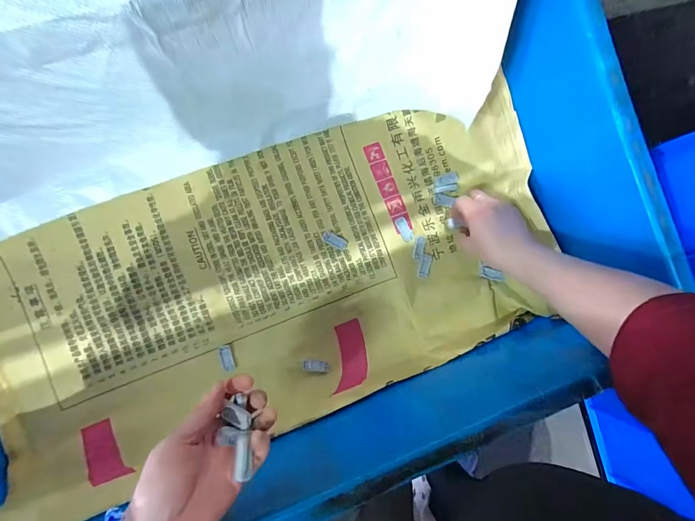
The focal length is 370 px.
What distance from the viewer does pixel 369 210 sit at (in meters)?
0.53

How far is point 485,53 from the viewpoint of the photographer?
0.40 meters

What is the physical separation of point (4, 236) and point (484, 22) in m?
0.61

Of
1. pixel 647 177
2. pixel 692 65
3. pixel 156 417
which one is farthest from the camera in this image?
pixel 692 65

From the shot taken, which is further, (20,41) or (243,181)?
(243,181)

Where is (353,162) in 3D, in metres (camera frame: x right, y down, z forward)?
(0.009, -0.142, 0.529)

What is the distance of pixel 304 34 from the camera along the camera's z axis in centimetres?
41.2

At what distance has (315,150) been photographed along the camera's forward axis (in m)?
0.52

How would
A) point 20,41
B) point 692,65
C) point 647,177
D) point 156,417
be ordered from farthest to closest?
1. point 692,65
2. point 156,417
3. point 647,177
4. point 20,41

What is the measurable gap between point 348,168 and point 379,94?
105mm

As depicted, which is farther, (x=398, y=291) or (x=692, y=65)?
(x=692, y=65)

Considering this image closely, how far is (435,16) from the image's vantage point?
0.40 m

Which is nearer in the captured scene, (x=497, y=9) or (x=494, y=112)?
(x=497, y=9)

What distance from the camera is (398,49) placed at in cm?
44.0

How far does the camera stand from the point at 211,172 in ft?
1.64

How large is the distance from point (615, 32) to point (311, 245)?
2.138ft

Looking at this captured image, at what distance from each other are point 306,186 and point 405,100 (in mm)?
174

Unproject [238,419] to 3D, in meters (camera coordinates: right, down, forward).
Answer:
(-0.093, 0.136, 0.314)

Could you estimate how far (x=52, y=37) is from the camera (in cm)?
31.4

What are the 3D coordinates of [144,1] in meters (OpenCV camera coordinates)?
(-0.172, -0.220, 0.311)

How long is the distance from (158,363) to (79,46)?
1.195 ft

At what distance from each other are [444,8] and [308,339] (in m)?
0.43

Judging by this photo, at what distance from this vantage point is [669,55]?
0.64 metres
